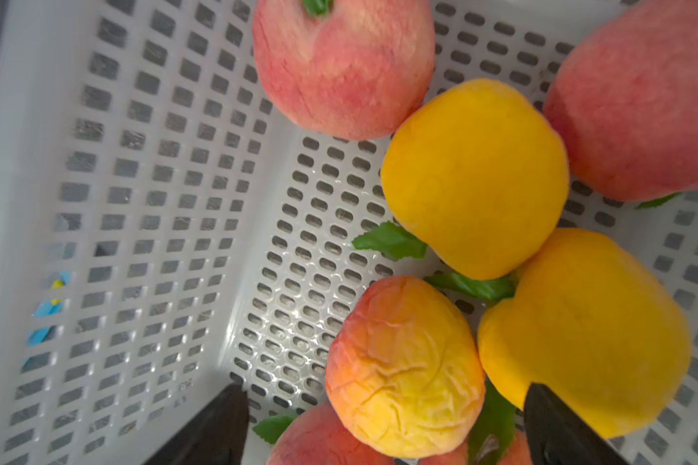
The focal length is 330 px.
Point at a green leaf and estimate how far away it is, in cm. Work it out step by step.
Pixel: (388, 239)
Edge pixels: (365, 233), (425, 250)
Apparent size = sqrt((425 - 365)^2 + (250 - 233)^2) = 62 px
Real size: about 3.2 cm
Depth = focal length * real size / apparent size = 330 * 3.2 / 62 = 17.0 cm
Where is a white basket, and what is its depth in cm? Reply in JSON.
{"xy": [150, 183], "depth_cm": 13.2}
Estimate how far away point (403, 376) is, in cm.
12.0
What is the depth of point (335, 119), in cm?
12.9
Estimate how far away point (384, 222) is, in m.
0.182
